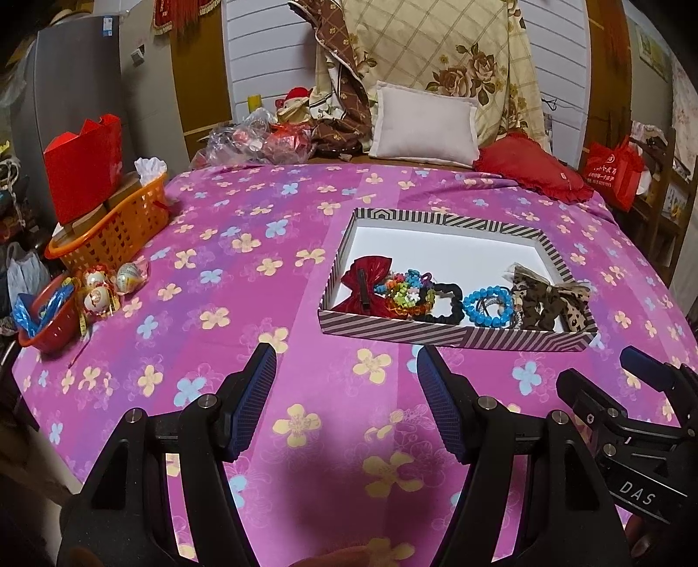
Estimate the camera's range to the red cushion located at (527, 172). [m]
0.626

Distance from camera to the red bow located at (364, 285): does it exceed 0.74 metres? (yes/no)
No

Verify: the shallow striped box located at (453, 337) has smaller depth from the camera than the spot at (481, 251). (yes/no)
Yes

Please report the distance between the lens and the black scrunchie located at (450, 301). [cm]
30.7

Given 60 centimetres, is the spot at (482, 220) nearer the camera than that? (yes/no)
Yes

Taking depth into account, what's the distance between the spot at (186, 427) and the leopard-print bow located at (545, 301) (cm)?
36.5

